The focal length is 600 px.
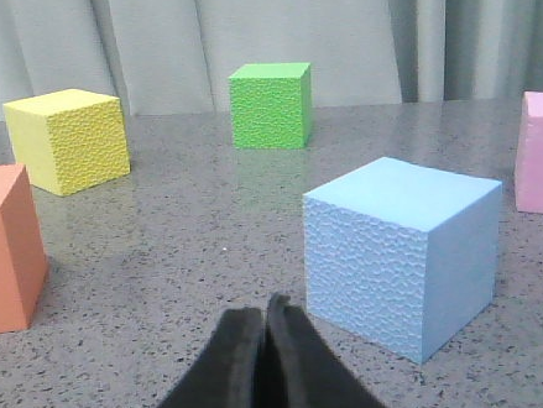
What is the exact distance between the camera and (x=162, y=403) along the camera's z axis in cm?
8.1

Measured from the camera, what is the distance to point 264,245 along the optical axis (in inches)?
13.64

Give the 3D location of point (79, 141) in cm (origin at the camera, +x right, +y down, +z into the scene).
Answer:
(-13.7, -4.5, 43.4)

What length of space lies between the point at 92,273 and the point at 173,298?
0.056 m

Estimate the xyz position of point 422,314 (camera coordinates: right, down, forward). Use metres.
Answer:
(0.058, 0.042, 0.234)

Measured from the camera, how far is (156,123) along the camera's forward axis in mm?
609

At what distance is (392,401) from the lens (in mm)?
226

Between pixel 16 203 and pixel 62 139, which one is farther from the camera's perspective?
pixel 62 139

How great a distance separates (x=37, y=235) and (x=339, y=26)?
39.4cm

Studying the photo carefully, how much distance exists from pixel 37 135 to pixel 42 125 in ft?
0.045

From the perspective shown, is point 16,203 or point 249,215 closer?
point 16,203

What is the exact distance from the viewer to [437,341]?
0.817 feet

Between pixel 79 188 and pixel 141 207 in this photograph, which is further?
pixel 79 188

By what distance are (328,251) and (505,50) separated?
461 millimetres

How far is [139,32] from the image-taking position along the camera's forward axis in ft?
1.956

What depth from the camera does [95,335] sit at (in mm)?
273

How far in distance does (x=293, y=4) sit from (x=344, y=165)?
0.712 ft

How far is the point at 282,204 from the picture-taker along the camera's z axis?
1.318ft

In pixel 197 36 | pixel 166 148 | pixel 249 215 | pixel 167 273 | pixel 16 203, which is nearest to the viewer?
pixel 16 203

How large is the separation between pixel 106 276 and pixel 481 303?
0.619 ft

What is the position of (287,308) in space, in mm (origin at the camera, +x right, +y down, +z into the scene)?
(3, 20, 117)

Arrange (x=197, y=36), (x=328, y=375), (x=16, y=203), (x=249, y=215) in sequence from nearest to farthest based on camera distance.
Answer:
(x=328, y=375) → (x=16, y=203) → (x=249, y=215) → (x=197, y=36)

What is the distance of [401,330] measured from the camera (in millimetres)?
244
